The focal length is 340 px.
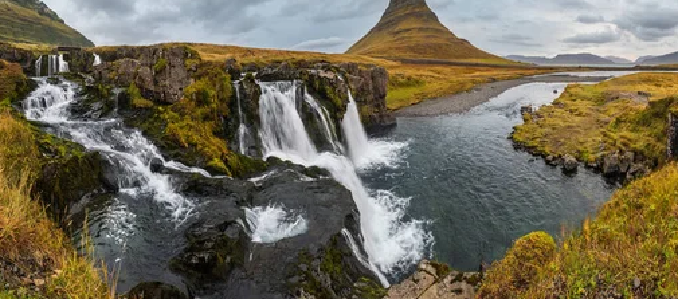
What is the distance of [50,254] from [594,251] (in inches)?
417

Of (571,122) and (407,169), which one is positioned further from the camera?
(571,122)

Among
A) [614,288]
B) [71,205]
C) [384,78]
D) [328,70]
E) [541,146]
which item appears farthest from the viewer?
[384,78]

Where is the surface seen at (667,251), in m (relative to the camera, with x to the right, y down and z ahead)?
(7.19, 2.22, 7.16)

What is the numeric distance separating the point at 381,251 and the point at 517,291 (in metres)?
10.8

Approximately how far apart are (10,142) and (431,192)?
2303cm

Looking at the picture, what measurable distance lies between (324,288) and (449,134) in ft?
118

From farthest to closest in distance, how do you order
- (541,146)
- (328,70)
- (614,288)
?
(328,70)
(541,146)
(614,288)

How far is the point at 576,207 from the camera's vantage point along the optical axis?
2248 cm

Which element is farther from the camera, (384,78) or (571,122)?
(384,78)

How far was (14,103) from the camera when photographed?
23241 mm

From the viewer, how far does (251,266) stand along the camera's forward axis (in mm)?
13100

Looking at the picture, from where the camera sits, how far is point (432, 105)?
67.9 metres

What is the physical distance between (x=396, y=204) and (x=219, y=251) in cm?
1386

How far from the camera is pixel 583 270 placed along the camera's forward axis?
7004 mm

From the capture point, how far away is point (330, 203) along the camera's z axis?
17.6 metres

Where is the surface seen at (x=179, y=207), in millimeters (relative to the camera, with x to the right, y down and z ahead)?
(-7321, 2642, 16340)

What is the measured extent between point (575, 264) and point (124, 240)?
48.9 feet

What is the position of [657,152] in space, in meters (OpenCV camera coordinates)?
(24.71, 0.20, 25.28)

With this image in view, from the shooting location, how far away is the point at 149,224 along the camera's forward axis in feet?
49.1

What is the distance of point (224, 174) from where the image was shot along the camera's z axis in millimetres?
20175

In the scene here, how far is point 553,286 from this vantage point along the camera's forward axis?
6.96 meters

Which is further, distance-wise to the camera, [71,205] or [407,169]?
[407,169]
